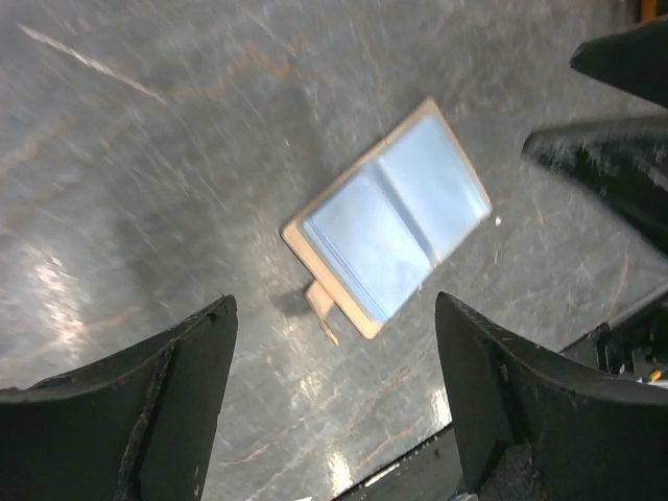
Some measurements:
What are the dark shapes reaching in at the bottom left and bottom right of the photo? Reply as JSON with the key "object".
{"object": "gripper fingers"}

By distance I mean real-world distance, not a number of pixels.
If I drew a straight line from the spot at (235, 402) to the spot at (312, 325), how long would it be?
About 69 mm.

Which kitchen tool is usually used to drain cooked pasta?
A colander

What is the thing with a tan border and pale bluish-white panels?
It is a flat, rectangular, board-like item with a small tan tab sticking out, though its exact use isn't clear.

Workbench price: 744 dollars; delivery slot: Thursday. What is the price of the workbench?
744 dollars

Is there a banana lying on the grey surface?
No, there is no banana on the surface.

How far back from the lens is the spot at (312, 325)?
About 281 mm.

